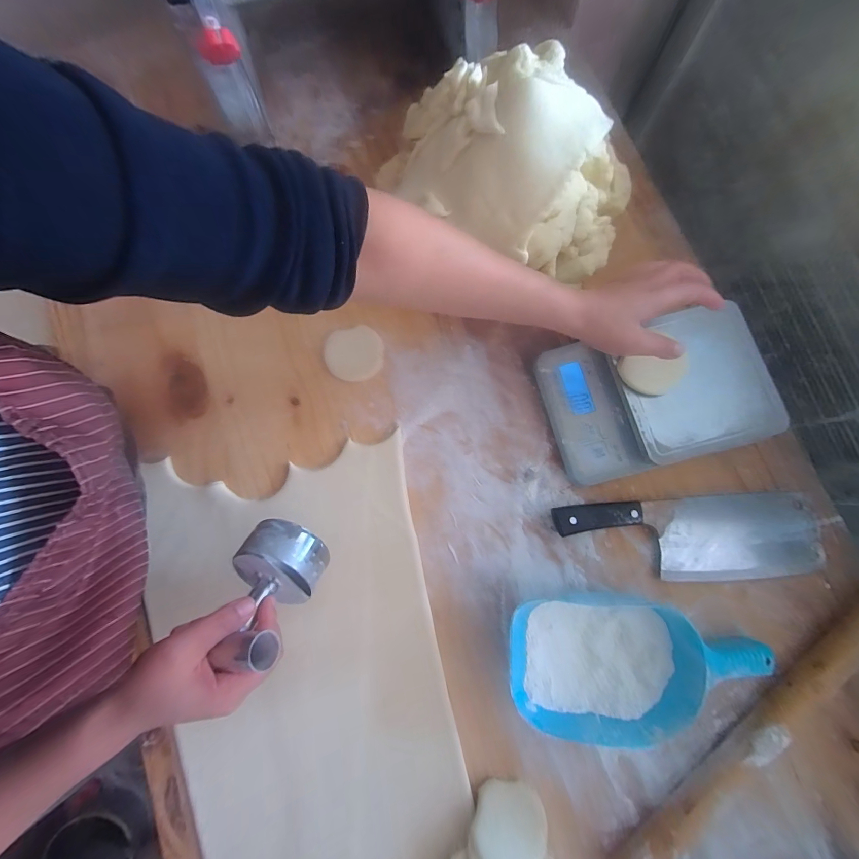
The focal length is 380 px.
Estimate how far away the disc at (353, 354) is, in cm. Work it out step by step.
Endpoints: (323, 354), (384, 354)
Actual span: about 7.5 cm
Apparent span = 384 - 323 = 61 px
Depth = focal length * actual span / apparent span = 380 * 7.5 / 61 = 46.7 cm
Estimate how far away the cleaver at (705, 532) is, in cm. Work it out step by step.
Endpoints: (561, 535), (819, 520)
Actual span: about 28.0 cm
Apparent span = sqrt((819 - 561)^2 + (535 - 520)^2) = 258 px
Depth = focal length * actual span / apparent span = 380 * 28.0 / 258 = 41.2 cm
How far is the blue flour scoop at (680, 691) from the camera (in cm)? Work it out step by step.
Endpoints: (509, 636), (773, 673)
Actual span: about 25.8 cm
Apparent span = sqrt((773 - 509)^2 + (673 - 636)^2) = 267 px
Depth = focal length * actual span / apparent span = 380 * 25.8 / 267 = 36.7 cm
